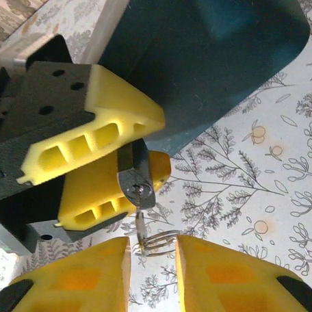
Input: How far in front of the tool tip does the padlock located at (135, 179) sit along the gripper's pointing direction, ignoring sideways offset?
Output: 1 in.
